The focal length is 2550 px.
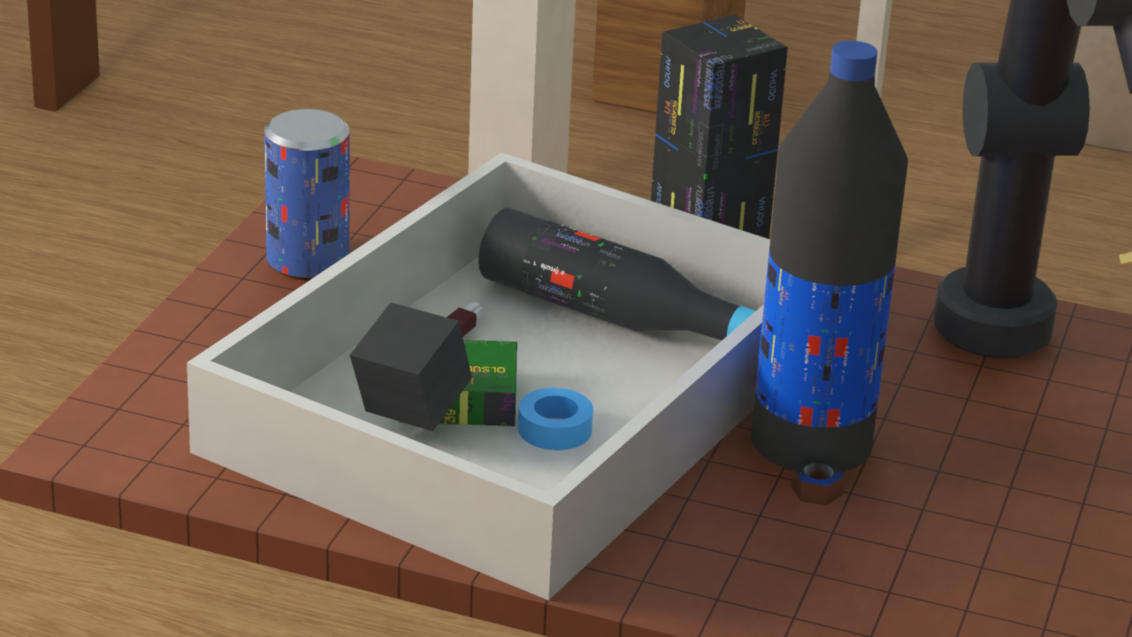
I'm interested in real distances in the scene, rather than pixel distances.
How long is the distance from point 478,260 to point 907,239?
5.841ft

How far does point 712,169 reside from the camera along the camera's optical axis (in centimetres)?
197.7

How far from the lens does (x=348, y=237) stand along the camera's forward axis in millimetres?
2037

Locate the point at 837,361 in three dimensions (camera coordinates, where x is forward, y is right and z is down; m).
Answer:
(1.773, 0.188, 0.030)

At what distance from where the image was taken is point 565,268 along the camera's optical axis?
196.3cm

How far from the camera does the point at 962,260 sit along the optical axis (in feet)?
12.128

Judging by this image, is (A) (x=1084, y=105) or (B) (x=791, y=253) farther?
(A) (x=1084, y=105)

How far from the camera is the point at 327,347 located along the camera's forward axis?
1.905 m

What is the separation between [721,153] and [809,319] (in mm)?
255

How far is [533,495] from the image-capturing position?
1.650 metres

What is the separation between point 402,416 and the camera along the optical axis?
180.5 cm

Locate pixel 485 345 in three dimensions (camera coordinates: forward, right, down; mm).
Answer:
(1892, -60, 20)

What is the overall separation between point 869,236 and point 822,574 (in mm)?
230

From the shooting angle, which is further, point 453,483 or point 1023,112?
point 1023,112

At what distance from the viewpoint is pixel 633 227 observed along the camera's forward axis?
2.014 meters

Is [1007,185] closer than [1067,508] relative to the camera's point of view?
No

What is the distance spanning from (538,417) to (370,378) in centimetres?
12.6
